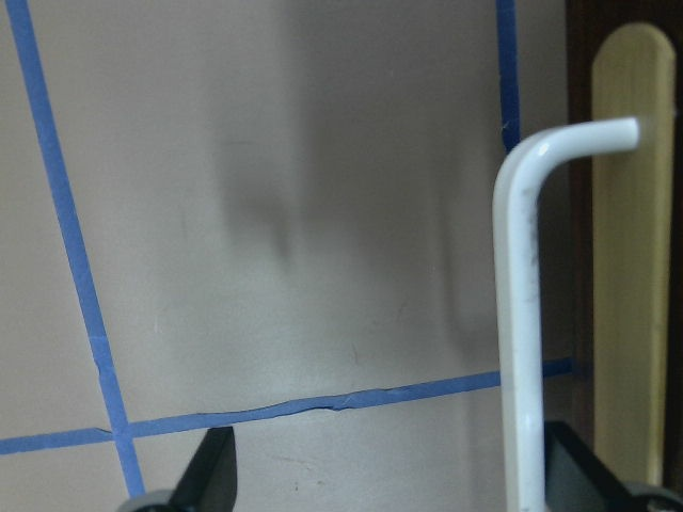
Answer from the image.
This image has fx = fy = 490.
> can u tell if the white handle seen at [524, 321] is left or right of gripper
right
